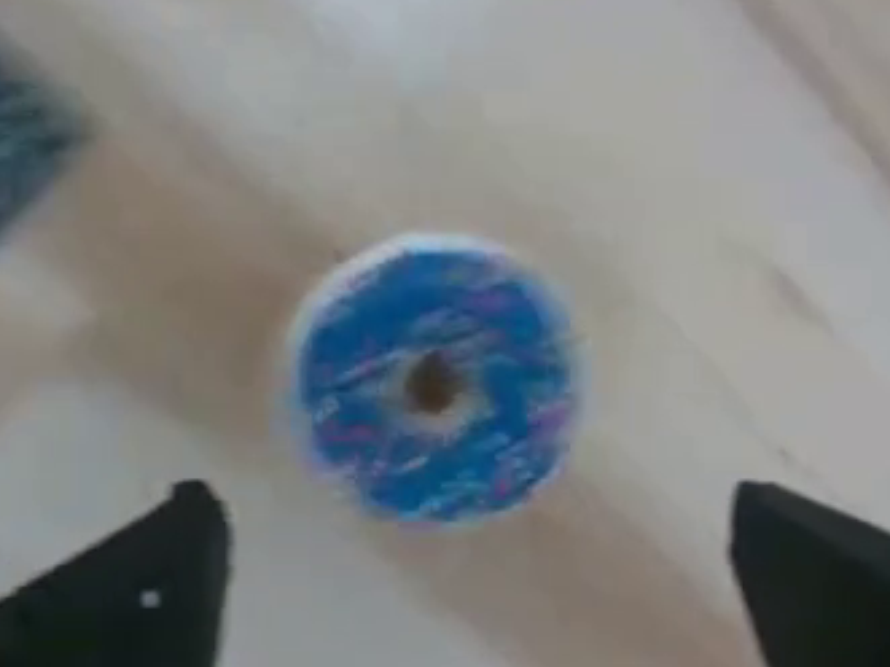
### From the fingertips, how would one move along the gripper's axes to arrive at the blue-iced donut at (431, 383)? Measure in centimetres. Answer in a sentence.
In the end effector's own frame, reaching the blue-iced donut at (431, 383) takes a move of 0.6 centimetres to the left, 0.4 centimetres up and 3.5 centimetres forward.

